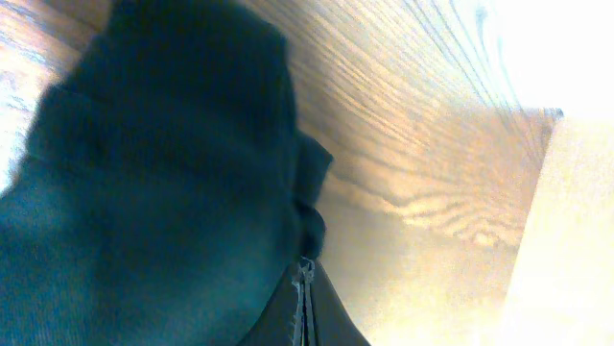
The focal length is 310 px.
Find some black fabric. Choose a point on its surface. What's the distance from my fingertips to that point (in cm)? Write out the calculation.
Where the fingertips would meet: at (303, 286), depth ≈ 9.5 cm
Black fabric: at (160, 219), depth ≈ 16.7 cm
Forward = object depth - fingertip depth = 16.7 - 9.5 = 7.2 cm
Right of the fingertips ≈ -7.7 cm
Down from the fingertips ≈ -0.9 cm
Total distance = √(forward² + right² + down²) = √(7.2² + (-7.7)² + (-0.9)²) = 10.6 cm
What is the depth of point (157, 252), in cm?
16.8
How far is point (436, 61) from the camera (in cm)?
34.3
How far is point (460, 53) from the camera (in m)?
0.372
